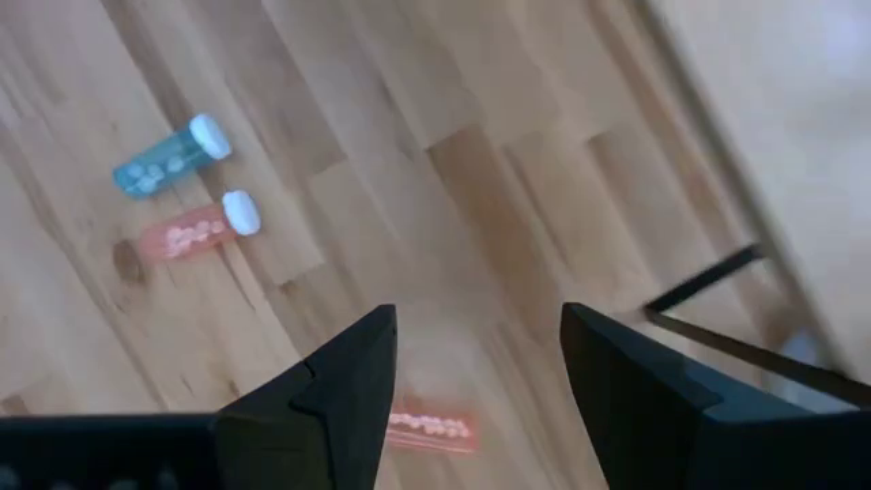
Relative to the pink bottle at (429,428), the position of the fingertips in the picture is higher.
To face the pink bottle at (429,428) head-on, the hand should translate 21 millimetres left and 155 millimetres down.
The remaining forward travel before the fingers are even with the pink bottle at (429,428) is 129 millimetres.
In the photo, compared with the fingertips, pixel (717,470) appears lower.
